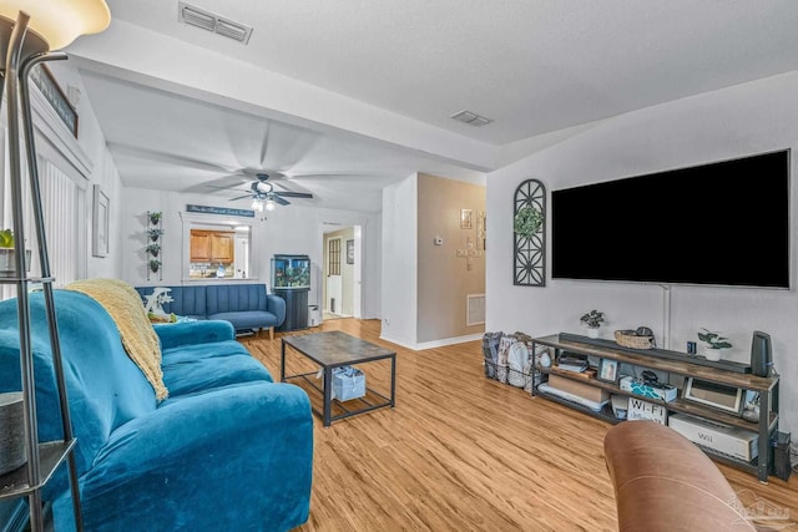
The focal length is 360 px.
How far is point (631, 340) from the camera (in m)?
2.719
